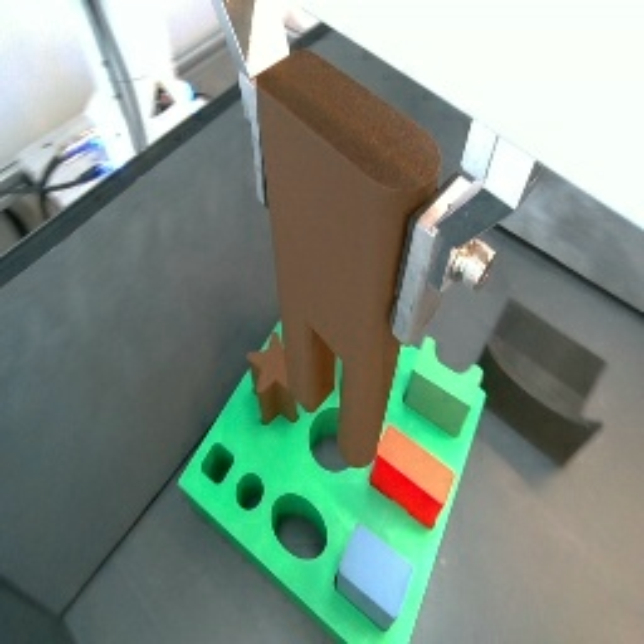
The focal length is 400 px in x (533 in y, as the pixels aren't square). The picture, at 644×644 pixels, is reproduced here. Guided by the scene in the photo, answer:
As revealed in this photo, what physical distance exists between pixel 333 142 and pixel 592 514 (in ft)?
1.485

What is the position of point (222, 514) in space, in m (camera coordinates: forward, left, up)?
(0.363, 0.085, -0.132)

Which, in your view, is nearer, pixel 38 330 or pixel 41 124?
pixel 38 330

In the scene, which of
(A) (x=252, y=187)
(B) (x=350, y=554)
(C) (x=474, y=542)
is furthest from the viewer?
(A) (x=252, y=187)

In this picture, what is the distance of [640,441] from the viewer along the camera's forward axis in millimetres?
446

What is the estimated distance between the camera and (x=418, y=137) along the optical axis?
0.377 ft

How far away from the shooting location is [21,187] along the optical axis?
64.4 cm

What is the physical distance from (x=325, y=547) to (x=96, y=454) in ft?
0.761

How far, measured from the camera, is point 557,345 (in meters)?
0.474

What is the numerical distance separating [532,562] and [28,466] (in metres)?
0.482

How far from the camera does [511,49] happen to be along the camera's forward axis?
0.066 meters

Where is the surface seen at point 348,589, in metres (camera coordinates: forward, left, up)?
(0.311, -0.027, -0.158)

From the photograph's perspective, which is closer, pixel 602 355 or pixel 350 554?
pixel 350 554

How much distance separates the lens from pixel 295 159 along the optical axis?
0.431 feet

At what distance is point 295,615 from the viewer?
0.368 m

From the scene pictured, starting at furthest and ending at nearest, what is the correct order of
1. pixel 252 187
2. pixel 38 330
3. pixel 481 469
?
pixel 252 187
pixel 481 469
pixel 38 330

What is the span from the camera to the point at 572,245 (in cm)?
55.3

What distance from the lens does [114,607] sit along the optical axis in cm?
37.2

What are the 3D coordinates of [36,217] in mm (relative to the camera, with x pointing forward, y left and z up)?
(612, 437, 126)

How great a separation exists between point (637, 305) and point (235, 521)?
55.2cm

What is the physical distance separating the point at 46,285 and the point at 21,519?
15.8cm

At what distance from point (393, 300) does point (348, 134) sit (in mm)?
45

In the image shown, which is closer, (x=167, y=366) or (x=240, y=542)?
(x=240, y=542)
